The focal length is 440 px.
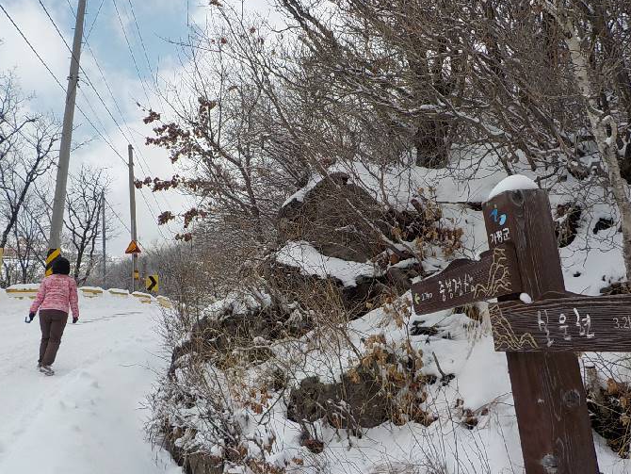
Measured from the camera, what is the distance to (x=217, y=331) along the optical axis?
5.43m

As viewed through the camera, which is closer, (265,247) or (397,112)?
(397,112)

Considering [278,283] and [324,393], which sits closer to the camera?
[324,393]

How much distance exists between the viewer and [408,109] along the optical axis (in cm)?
504

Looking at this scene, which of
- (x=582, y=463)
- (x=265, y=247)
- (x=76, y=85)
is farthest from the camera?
(x=76, y=85)

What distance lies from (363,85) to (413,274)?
2366mm

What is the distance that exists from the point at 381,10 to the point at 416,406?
433 cm

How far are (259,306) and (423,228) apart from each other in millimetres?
2529

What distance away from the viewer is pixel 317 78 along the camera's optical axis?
585cm

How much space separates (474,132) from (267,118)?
318 centimetres

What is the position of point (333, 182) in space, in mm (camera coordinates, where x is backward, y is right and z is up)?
(-5527, 232, 690)

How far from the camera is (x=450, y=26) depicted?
4.30m

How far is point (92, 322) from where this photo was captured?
1186 cm

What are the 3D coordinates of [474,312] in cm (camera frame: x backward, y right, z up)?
(-426, 154, -73)

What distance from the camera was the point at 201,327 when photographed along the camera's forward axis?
610 cm

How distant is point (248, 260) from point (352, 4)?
12.8 ft

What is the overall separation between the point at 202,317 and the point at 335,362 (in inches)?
103

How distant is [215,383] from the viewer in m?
4.80

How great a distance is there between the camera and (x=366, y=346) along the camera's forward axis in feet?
13.0

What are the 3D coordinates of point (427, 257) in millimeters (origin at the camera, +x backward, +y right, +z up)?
(-5443, 1388, -257)

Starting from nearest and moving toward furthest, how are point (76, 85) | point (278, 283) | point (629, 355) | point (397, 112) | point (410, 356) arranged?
point (629, 355)
point (410, 356)
point (397, 112)
point (278, 283)
point (76, 85)

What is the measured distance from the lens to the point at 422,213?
5.79 meters
